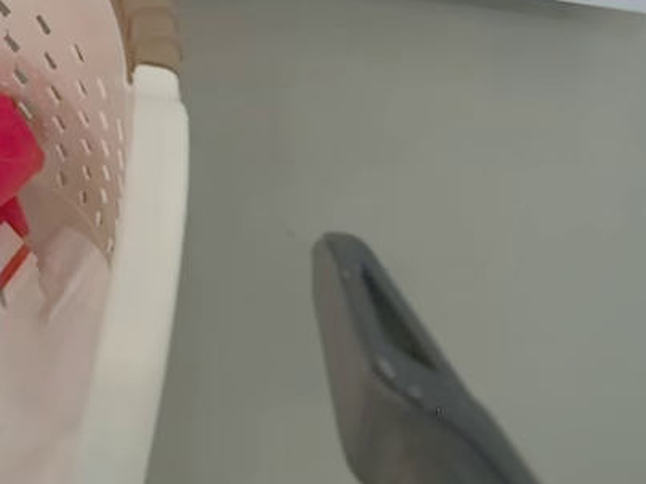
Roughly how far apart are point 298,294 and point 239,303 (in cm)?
1.9

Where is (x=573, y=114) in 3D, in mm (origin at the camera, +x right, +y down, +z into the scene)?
(83, -44, 288)

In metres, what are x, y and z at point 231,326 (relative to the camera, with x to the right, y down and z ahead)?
(-0.029, 0.027, 0.255)

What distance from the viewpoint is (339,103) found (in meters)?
0.278

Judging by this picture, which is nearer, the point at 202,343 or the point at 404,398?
the point at 404,398

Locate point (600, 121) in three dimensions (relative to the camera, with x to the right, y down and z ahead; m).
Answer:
(0.091, -0.042, 0.289)

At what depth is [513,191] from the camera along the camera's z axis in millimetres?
279

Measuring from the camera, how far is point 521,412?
0.262 metres

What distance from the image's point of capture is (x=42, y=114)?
0.188 meters

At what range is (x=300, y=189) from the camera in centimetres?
26.9

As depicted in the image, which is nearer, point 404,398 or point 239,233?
point 404,398

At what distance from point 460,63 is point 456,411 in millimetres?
219

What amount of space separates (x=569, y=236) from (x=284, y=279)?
3.64 inches

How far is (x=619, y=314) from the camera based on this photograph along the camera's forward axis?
0.274 meters

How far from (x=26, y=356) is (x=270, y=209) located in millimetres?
97

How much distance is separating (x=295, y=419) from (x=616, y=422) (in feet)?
0.308

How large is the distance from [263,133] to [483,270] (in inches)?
3.23

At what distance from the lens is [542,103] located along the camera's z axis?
0.287 metres

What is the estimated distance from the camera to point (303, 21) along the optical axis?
28.1 cm

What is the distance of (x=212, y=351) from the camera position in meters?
0.252
